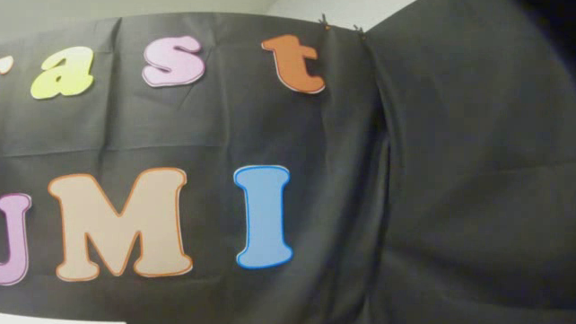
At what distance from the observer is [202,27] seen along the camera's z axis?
92.0cm

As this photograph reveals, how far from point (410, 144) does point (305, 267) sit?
565 mm

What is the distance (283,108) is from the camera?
0.914m

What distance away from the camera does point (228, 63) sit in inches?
35.14

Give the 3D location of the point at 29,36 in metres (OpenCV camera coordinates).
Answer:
(-0.873, -0.644, 0.675)

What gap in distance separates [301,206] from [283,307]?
343mm

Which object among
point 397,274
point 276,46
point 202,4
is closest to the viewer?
point 397,274

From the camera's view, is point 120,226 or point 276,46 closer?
point 120,226

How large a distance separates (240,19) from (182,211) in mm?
840

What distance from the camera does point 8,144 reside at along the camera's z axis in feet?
1.812

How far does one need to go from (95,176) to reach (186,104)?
0.356 m

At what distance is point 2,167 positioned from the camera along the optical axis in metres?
0.527

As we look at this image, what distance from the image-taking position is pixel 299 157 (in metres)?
0.891

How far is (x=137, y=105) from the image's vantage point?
74.9cm

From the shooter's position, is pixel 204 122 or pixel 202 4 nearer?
pixel 204 122

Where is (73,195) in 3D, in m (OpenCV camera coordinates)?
(-0.565, 0.082, 0.604)

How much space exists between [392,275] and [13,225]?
1.182 meters

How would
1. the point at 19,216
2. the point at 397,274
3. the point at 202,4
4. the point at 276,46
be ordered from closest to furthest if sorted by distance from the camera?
the point at 19,216 < the point at 397,274 < the point at 276,46 < the point at 202,4

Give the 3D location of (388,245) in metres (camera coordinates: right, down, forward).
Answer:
(0.358, 0.286, 0.901)

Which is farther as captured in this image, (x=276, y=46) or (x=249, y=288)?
(x=276, y=46)

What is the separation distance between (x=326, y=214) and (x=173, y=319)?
0.566 meters

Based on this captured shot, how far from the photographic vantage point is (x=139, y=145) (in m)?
0.717

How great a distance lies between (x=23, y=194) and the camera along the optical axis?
0.539m
